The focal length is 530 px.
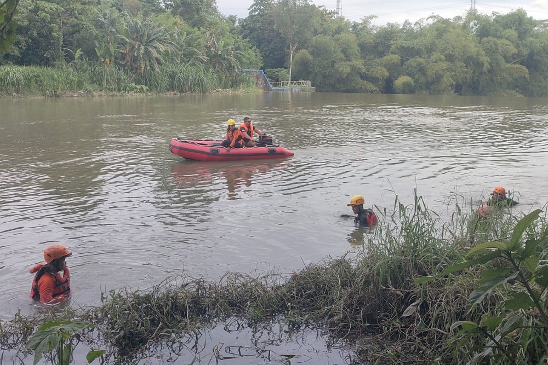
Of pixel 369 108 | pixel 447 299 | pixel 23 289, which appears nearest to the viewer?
pixel 447 299

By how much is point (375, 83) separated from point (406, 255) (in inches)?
1759

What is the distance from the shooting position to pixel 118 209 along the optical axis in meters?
7.62

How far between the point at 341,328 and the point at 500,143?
40.2 feet

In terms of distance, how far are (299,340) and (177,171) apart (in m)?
7.14

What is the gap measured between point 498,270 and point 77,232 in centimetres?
556

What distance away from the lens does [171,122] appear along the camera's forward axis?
17.8 m

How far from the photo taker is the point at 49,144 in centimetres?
1281

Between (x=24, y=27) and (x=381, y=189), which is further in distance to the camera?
(x=24, y=27)

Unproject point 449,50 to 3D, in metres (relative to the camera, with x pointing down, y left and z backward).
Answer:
(-10.90, -14.49, -43.62)

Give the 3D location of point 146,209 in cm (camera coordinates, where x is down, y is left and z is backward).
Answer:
(40, 185, -763)

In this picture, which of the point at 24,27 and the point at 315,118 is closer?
the point at 315,118

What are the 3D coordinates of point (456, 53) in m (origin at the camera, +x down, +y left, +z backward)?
(-10.63, -15.04, -43.62)

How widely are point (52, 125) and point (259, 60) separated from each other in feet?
107

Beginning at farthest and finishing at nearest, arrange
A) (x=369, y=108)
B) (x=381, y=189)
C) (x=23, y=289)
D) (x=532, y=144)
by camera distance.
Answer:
(x=369, y=108) > (x=532, y=144) > (x=381, y=189) > (x=23, y=289)

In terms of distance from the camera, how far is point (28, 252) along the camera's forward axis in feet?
19.4

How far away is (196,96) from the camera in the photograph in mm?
31594

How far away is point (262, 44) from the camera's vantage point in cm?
5119

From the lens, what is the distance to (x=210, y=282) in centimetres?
421

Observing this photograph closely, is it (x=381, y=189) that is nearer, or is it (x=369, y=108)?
(x=381, y=189)

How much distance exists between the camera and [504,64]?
45.0 m

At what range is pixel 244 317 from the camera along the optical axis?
13.1 ft

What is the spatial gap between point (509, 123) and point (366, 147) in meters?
8.74
